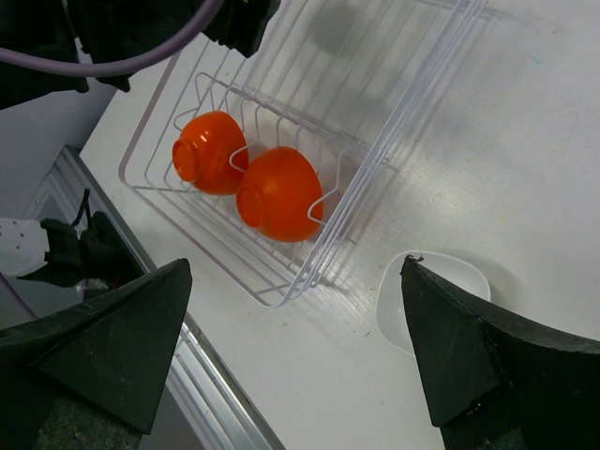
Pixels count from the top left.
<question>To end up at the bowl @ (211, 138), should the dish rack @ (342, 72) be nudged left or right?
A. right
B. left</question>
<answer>B</answer>
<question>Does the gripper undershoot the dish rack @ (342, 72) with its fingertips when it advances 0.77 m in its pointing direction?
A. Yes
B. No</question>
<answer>B</answer>
